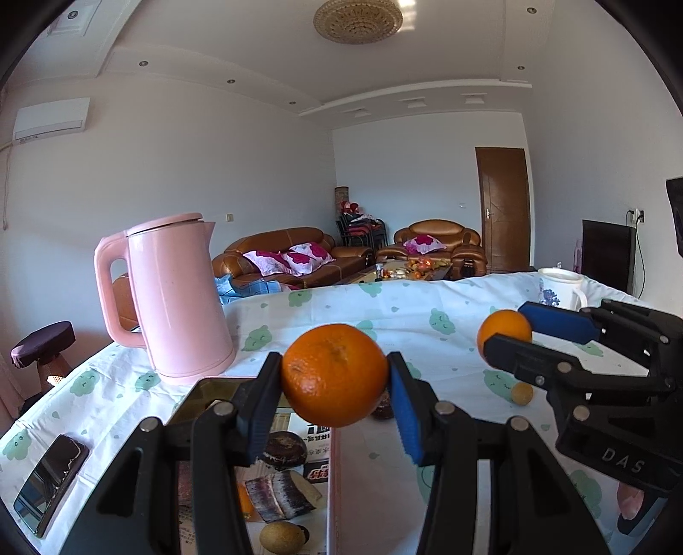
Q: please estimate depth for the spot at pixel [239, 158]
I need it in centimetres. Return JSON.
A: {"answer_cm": 276.8}
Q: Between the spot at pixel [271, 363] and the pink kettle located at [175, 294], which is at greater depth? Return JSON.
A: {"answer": "pink kettle located at [175, 294]"}
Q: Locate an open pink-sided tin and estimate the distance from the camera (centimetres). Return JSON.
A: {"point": [214, 384], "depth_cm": 25.4}
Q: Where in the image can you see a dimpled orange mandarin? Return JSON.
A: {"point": [329, 384]}
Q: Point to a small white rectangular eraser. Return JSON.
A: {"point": null}
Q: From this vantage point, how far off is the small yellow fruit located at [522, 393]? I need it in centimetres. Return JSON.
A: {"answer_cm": 20.8}
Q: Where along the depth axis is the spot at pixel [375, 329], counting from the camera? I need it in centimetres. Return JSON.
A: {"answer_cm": 42.4}
